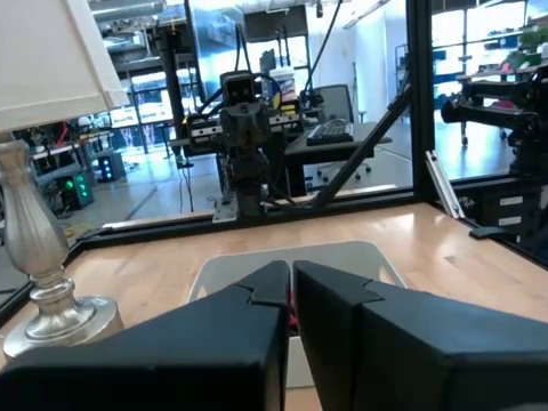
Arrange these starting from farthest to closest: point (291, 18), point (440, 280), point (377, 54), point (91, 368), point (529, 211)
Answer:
1. point (377, 54)
2. point (291, 18)
3. point (529, 211)
4. point (440, 280)
5. point (91, 368)

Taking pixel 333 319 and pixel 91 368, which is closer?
pixel 91 368

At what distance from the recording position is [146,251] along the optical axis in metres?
0.70

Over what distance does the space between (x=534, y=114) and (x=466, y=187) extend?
0.19 m

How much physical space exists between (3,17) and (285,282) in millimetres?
311

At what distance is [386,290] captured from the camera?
0.07 m

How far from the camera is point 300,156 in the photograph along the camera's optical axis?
4.154ft

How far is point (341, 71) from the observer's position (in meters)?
4.41

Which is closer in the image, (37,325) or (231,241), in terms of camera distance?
(37,325)

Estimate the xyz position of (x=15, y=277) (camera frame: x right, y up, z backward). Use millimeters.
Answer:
(-2036, -571, -2763)

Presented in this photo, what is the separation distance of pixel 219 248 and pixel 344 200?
297mm

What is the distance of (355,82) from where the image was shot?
4.39m

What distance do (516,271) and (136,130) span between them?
4679 mm

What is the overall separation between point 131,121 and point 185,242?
4.18m

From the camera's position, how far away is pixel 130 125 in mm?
4428

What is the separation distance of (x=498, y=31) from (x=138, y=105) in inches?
159.49

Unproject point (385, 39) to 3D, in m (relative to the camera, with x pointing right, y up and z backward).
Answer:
(1.176, 1.765, -4.003)

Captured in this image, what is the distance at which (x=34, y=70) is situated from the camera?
275mm

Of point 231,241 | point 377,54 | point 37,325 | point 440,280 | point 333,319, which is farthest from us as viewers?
point 377,54

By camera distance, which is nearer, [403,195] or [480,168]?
[403,195]

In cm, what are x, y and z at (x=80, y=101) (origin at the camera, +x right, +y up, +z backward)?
(-16.3, 8.8, -30.1)

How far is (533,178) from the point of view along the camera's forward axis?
783 millimetres

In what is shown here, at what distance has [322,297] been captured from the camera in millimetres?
80
